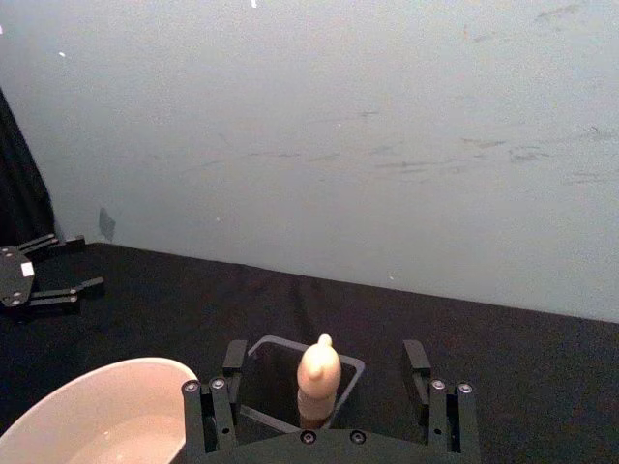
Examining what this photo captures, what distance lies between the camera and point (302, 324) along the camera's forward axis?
0.45 meters

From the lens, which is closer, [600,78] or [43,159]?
[600,78]

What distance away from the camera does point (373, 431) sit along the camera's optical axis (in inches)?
11.77

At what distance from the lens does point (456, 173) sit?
40.3 centimetres

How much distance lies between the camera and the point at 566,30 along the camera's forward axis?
313 mm

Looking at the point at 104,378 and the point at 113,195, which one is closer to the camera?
the point at 104,378

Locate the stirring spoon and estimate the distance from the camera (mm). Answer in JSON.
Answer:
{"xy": [319, 378], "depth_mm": 142}

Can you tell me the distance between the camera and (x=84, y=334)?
48.5cm

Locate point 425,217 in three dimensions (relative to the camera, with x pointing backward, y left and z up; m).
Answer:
(-0.439, -0.136, 0.018)

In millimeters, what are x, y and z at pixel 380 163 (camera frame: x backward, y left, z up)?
(-442, -85, 79)

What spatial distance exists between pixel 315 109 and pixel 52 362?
0.43 m

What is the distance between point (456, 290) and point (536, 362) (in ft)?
0.41

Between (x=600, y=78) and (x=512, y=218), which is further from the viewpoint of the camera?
(x=512, y=218)

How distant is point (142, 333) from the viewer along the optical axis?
18.65 inches

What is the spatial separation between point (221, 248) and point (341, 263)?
0.22 metres

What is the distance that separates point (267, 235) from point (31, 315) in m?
0.31

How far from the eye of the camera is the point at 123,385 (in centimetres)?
30.0

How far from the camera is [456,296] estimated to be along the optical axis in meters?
0.46
